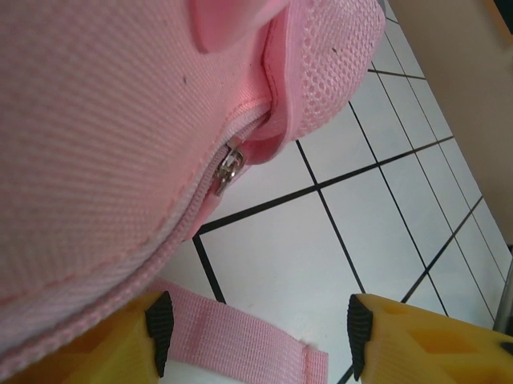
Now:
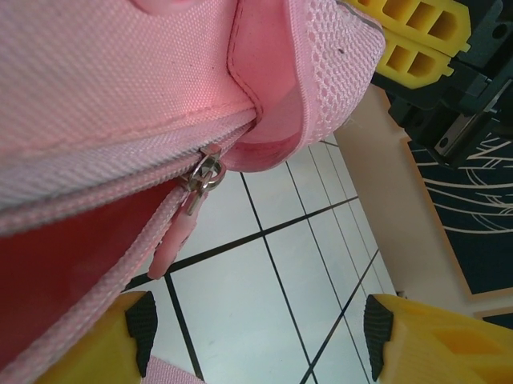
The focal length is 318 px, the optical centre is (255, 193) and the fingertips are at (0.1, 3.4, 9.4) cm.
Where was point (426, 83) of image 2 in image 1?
out of view
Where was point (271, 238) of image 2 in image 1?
[328, 192]
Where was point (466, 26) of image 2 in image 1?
out of view
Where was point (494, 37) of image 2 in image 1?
out of view
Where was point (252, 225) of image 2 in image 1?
[305, 180]
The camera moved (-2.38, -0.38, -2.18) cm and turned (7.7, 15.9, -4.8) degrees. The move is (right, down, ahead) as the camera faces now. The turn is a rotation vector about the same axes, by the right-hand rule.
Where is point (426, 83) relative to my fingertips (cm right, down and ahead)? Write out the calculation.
In image 1: out of view, so can't triangulate
Estimated depth ≈ 15.6 cm
Right of the camera ≈ 8.5 cm
Down from the camera ≈ -5.5 cm
From the fingertips = (right, down, depth) − fingertips = (8.5, -5.5, 15.6) − (0.1, 3.4, 9.4) = (8.4, -8.9, 6.2) cm
Between the fingers? no
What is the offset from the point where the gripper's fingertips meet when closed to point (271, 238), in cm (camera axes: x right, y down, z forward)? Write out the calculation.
In image 1: (328, 192)
Lens distortion: small
Without the rotation = (328, 192) rotated by (-7.7, -15.9, 4.8) degrees = (237, 237)
Disparity in x = 237 − 271 = -34 px
Pixels from centre = 237 − 255 = -18 px
Depth = (focal length × move right − pixels from centre × move ahead) ÷ disparity = (318 × (-2.38) − (-18) × (-2.18)) ÷ (-34) = (-756.84 − 39.24) ÷ (-34) = -796.08 ÷ (-34) = 23.4 cm
Right of the camera = (x − centre x) × depth ÷ focal length = (271 − 255) × 23.4 ÷ 318 = 1.2 cm
Down from the camera = (y − centre y) × depth ÷ focal length = (238 − 193) × 23.4 ÷ 318 = 3.3 cm
From the fingertips = (right, down, depth) − fingertips = (1.2, 3.3, 23.4) − (0.1, 3.4, 9.4) = (1.1, -0.1, 14.0) cm
Between the fingers? no
